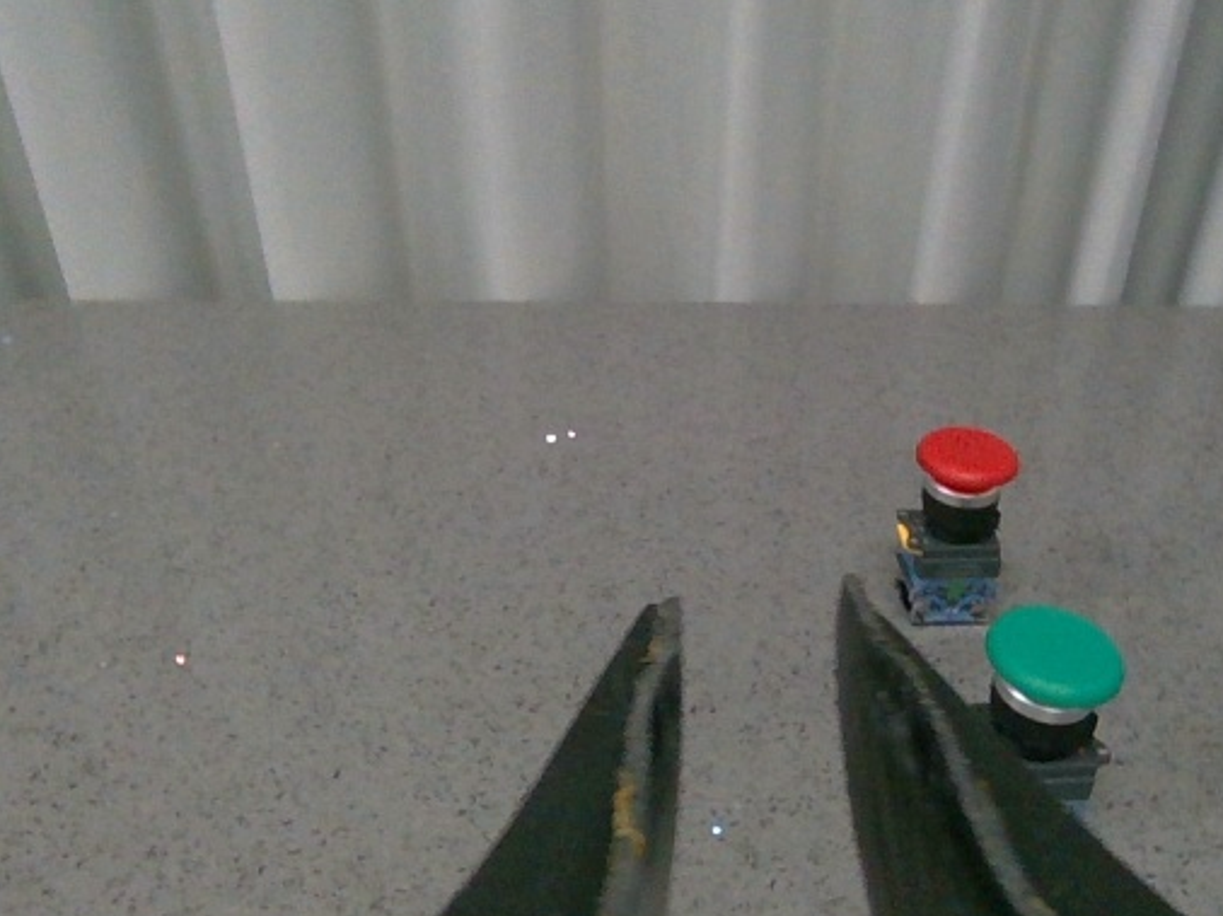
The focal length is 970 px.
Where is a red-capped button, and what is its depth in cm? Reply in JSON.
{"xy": [970, 462], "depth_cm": 36.4}
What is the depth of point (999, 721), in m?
0.288
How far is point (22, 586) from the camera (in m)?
0.425
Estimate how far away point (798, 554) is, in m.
0.438
